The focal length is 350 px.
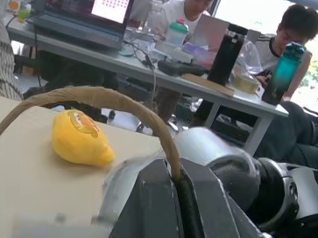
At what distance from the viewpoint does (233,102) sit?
1237 mm

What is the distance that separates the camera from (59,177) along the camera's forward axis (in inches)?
18.54

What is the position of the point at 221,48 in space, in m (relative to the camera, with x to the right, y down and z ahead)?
(0.221, -0.250, 1.273)

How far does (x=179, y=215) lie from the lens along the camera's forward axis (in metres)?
0.07

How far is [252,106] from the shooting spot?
1241 millimetres

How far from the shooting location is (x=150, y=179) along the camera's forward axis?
0.08m

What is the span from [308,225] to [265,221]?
4.2 centimetres

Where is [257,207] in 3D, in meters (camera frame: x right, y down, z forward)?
(0.085, 0.077, 0.299)

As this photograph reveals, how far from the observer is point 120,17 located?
142.9cm

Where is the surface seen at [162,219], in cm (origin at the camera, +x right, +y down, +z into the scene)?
(0.1, 1.9, 6.5)

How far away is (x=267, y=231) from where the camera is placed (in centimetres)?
31.3

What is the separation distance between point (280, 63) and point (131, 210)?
1294mm

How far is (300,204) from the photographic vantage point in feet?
1.04

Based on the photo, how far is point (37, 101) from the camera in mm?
123

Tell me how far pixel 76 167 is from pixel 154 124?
1.451 ft

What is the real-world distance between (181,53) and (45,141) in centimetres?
99.8
